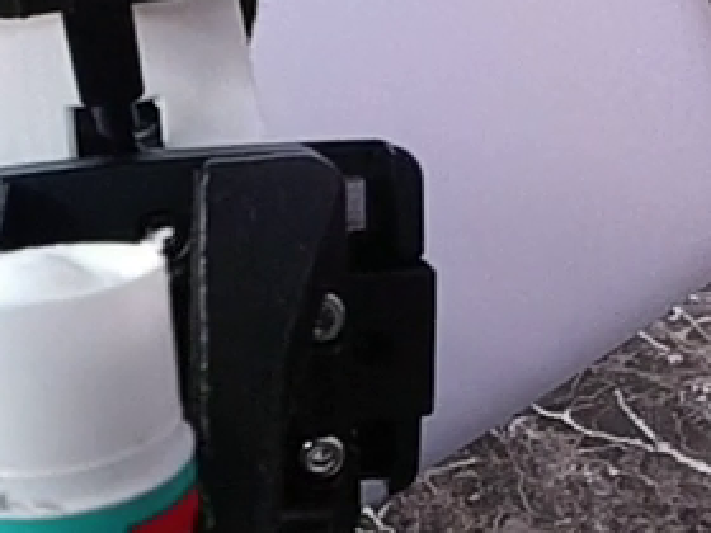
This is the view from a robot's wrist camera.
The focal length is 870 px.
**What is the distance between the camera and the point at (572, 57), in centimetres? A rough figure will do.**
about 72 cm

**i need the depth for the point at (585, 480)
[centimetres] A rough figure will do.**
about 59 cm

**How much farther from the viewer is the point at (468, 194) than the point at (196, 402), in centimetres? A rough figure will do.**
about 62 cm

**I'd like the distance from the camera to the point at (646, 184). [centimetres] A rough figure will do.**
about 77 cm

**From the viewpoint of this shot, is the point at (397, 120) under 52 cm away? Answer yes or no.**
no

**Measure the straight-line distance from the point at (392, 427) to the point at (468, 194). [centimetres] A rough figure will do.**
about 57 cm

